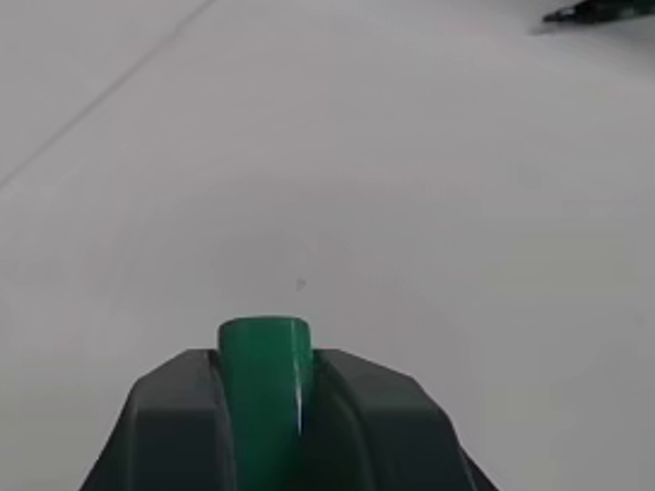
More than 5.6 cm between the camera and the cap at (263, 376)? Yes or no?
Yes.
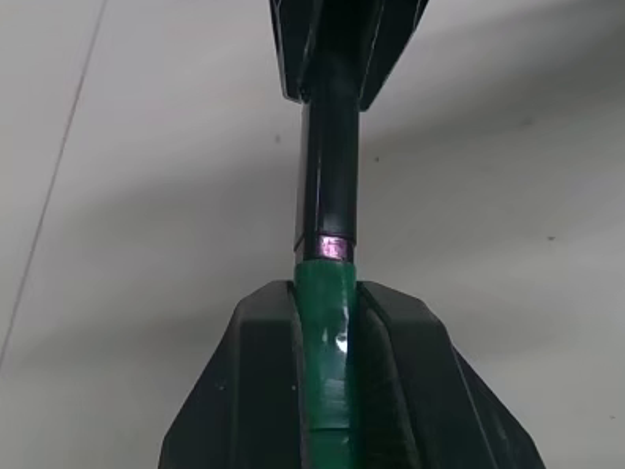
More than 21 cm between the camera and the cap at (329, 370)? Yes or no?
No.
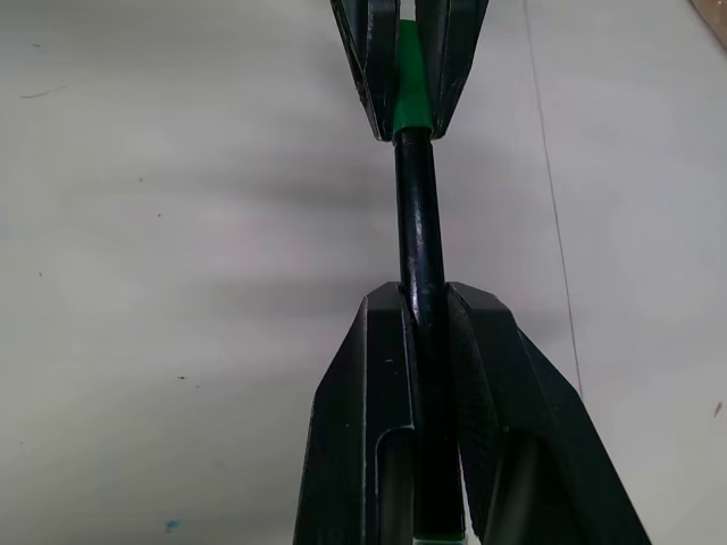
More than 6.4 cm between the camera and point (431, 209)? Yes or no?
Yes.
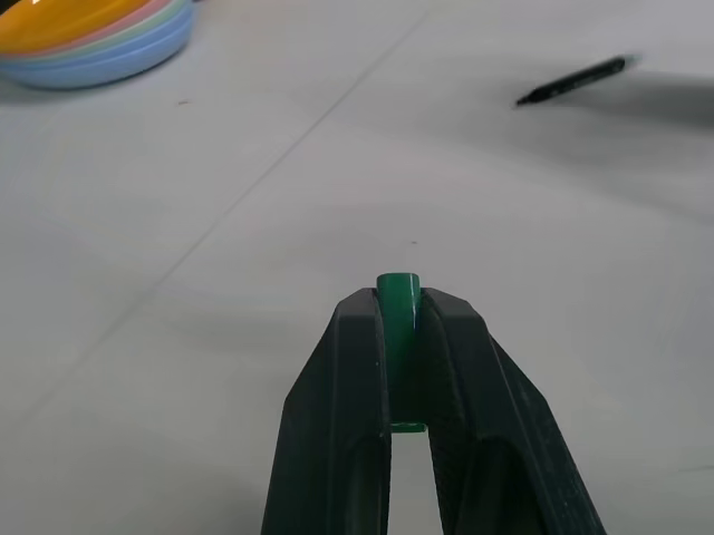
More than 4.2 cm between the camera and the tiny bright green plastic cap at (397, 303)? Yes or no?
Yes.
